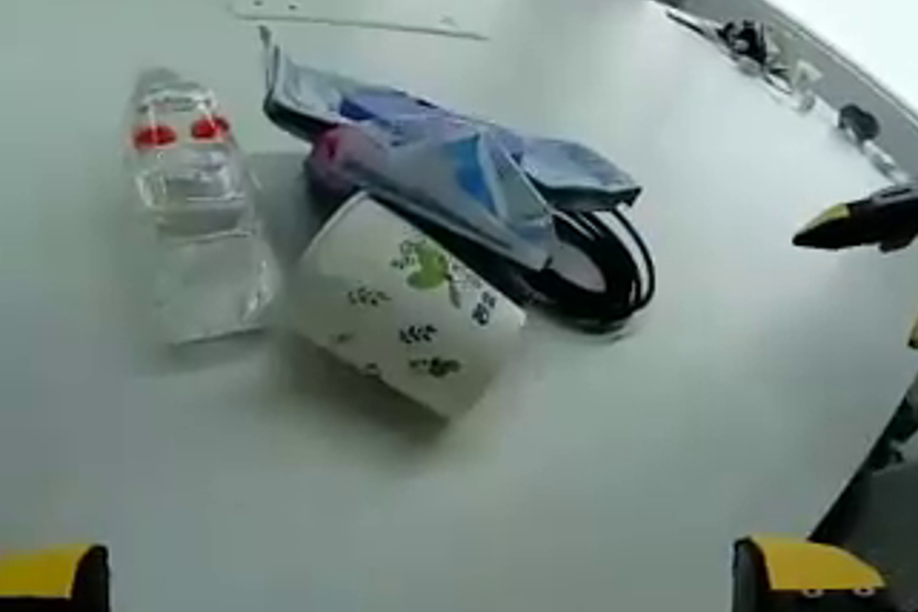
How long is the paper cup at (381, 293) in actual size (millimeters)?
80 millimeters.
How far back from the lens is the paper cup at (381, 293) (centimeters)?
21.0 centimeters.
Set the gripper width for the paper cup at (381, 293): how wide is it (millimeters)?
52 millimeters.
